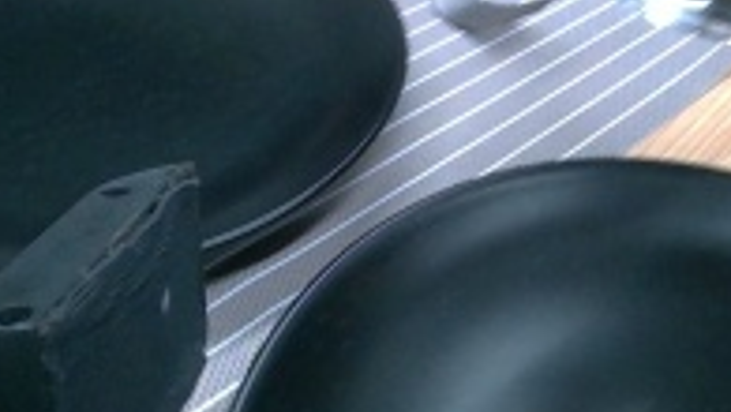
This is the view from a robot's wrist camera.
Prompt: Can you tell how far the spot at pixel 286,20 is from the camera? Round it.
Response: 32 cm

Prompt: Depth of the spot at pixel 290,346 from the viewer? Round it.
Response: 18 cm

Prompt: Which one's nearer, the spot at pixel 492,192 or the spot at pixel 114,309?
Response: The spot at pixel 114,309

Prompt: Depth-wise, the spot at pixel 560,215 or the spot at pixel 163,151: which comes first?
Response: The spot at pixel 560,215

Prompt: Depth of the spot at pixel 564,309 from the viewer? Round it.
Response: 21 cm

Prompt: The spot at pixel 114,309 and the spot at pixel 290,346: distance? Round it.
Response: 11 cm

